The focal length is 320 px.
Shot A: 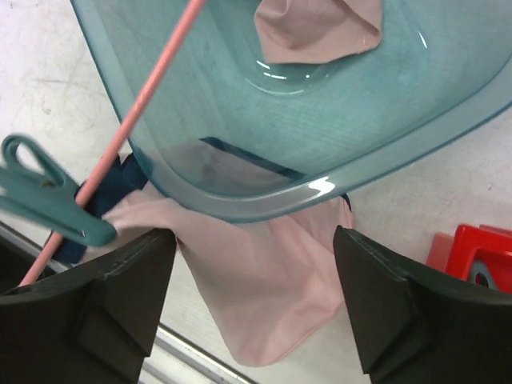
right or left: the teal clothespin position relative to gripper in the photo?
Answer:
Left
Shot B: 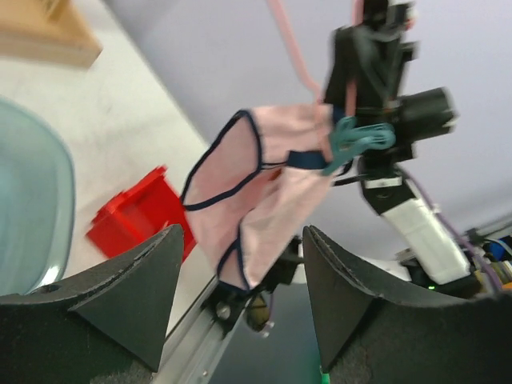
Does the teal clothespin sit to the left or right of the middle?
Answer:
Right
